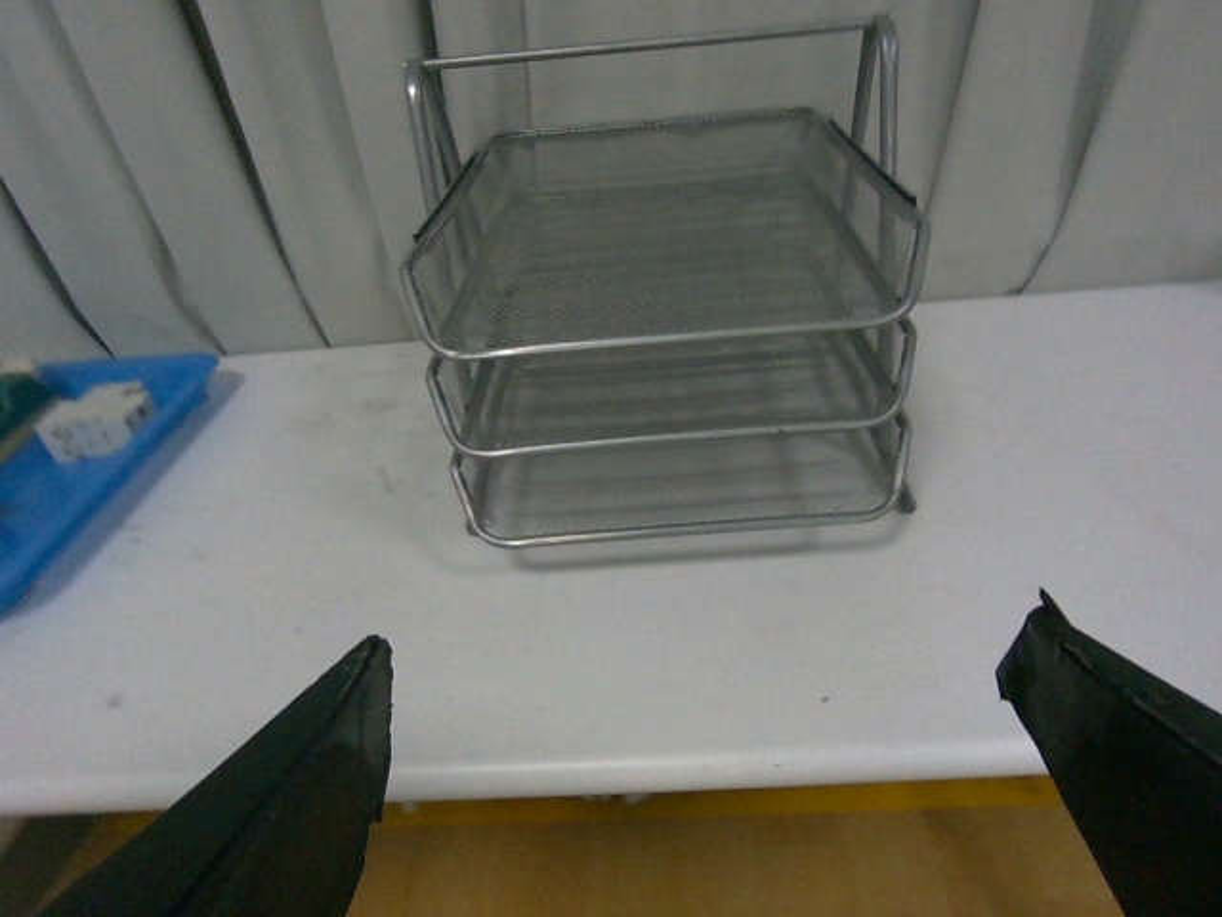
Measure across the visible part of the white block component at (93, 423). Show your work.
True size ≈ 8.7 cm
Opposite edges: (46, 446), (150, 397)
Apparent size = sqrt((150 - 46)^2 + (446 - 397)^2) = 115 px
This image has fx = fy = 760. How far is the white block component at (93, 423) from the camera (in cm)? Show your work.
Depth = focal length * true size / apparent size = 760 * 8.7 / 115 = 57.5 cm
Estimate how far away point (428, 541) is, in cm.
49.0
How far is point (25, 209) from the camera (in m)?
0.640
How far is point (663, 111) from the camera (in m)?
0.602
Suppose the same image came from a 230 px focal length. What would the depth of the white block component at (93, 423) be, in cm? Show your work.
Depth = focal length * true size / apparent size = 230 * 8.7 / 115 = 17.4 cm
